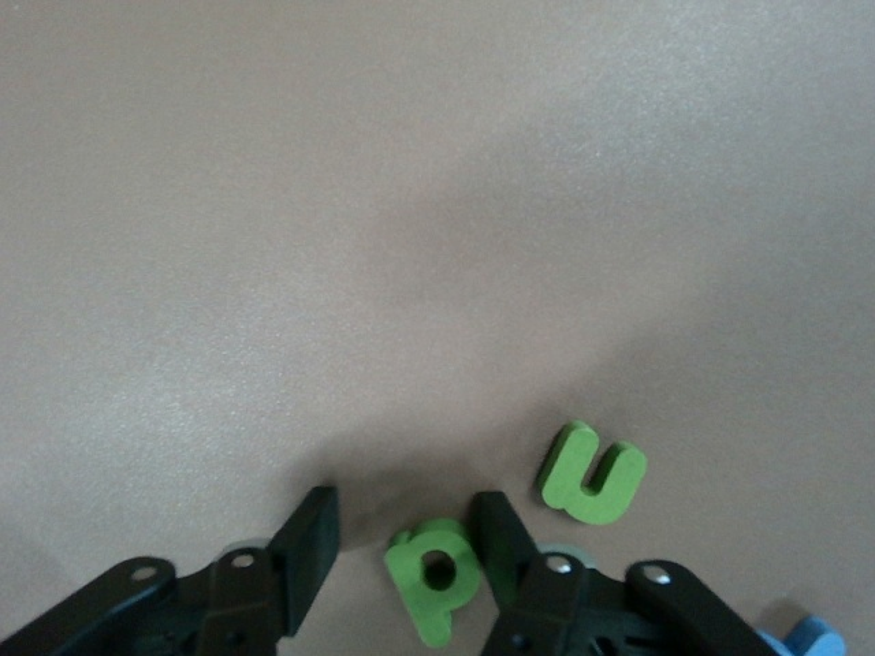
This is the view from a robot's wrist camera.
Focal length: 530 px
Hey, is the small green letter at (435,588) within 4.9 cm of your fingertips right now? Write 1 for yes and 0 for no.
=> 1
